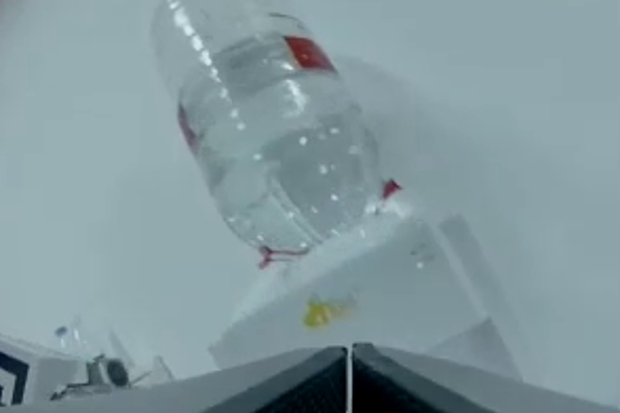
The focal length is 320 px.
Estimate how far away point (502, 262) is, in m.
0.564
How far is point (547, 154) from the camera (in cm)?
56.8
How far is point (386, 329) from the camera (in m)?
0.261
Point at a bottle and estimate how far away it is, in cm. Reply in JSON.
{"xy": [279, 140], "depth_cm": 34.7}
